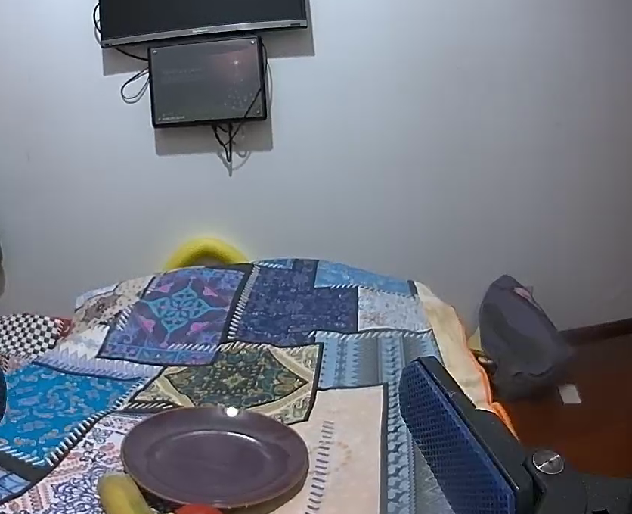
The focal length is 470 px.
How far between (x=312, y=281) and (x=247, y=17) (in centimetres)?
98.7

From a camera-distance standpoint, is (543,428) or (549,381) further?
(549,381)

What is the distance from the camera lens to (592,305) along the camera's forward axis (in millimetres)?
1851

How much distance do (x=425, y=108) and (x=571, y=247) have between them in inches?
34.01

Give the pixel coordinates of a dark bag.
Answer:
(522,340)

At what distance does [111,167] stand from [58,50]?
1.656 ft

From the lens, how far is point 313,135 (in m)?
1.572

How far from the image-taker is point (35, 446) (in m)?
0.419

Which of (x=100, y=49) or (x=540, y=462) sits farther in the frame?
(x=100, y=49)

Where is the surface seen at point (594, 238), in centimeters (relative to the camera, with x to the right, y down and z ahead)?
(122.5, -6.1, 176.5)

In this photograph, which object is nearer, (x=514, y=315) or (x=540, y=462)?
(x=540, y=462)

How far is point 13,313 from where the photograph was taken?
5.328 ft

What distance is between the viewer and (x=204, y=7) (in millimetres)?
1367

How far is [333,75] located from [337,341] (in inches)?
43.26

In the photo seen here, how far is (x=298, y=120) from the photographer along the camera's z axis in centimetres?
155.5

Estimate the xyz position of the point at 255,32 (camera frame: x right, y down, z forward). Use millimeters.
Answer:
(-172, -743, 1426)

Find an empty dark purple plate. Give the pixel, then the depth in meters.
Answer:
(215,455), 0.462 meters

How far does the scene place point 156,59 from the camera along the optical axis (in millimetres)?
1391

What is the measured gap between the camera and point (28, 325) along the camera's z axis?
995mm
